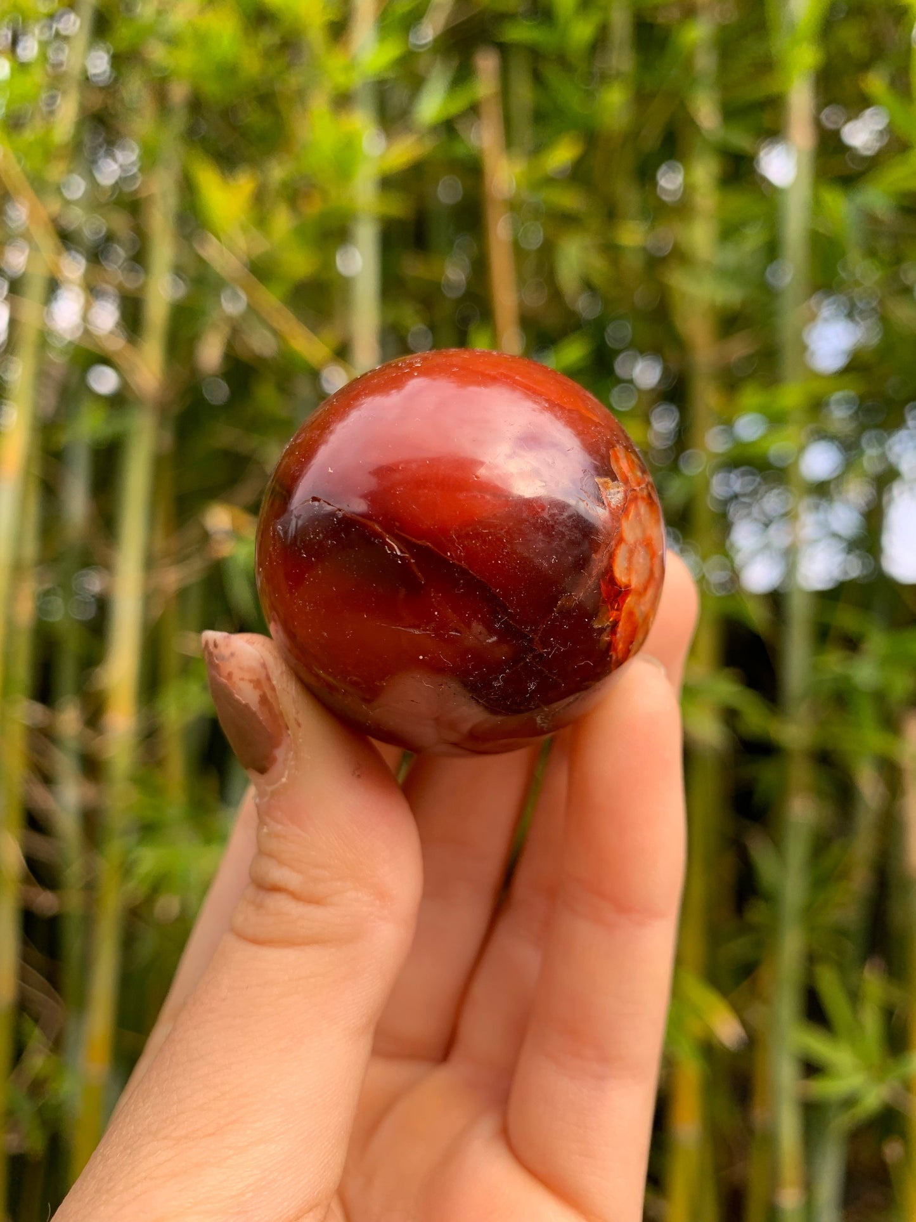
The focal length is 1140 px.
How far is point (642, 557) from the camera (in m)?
0.146
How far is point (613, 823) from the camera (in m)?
0.179
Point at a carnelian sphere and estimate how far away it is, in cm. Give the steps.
Location: (458, 552)
Endpoints: (290, 657), (631, 445)
Apparent size = sqrt((631 - 290)^2 + (657 - 445)^2) = 402 px
Physical size: about 4.9 cm
Distance = focal length * physical size / apparent size = 1140 * 4.9 / 402 = 13.9 cm
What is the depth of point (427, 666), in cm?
13.9
